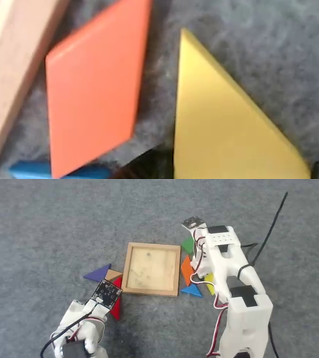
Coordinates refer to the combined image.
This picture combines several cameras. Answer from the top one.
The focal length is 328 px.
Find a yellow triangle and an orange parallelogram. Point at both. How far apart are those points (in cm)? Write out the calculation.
Yellow triangle: pixel (221, 145), depth ≈ 10.9 cm
Orange parallelogram: pixel (98, 82), depth ≈ 9.7 cm
Difference in the image plane ≈ 4.2 cm
Depth difference = 10.9 − 9.7 = 1.2 cm
Straight-line distance = √(difference in the image plane² + depth difference²) = √(4.2² + 1.2²) = 4.4 cm
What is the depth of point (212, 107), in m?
0.101
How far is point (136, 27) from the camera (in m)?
0.089
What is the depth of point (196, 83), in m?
0.098
